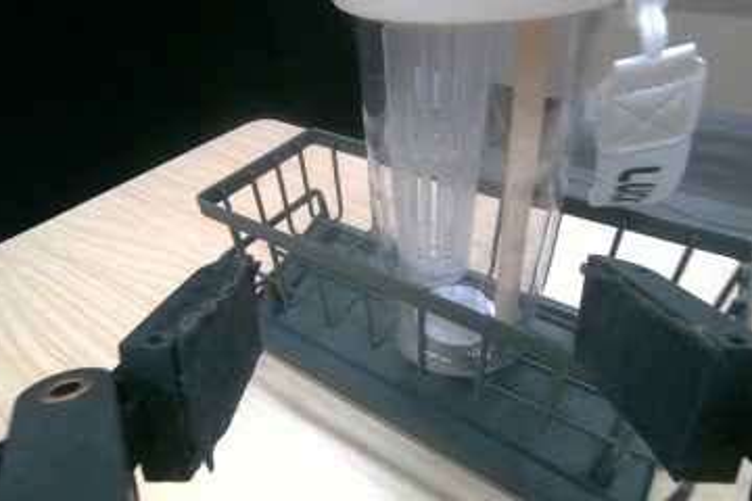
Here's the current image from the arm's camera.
[request] If a laser dot intended for the bottle @ (x=466, y=197) fell on the white strap tag @ (x=642, y=126), would the dot be off to the left or right of where it should be?
[reply] Right.
[request] If the white strap tag @ (x=642, y=126) were shoved straight away from the bottle @ (x=466, y=197), which way would it slide in the camera's view, left or right?
[reply] Right.
